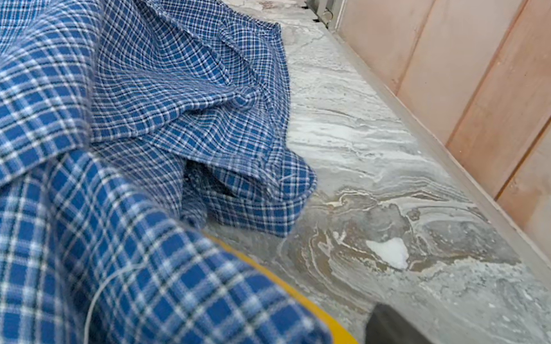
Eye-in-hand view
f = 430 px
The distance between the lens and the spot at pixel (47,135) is 3.9 inches.
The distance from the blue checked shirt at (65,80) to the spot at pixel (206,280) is 2.6 inches.
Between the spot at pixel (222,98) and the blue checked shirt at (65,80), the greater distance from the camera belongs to the spot at pixel (222,98).
